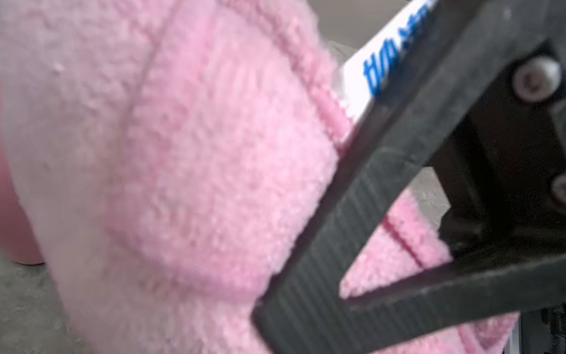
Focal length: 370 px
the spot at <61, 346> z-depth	27.9 centimeters
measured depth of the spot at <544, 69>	6.0 centimeters
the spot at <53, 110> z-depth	6.4 centimeters
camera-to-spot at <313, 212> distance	6.3 centimeters
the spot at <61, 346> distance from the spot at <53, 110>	27.9 centimeters
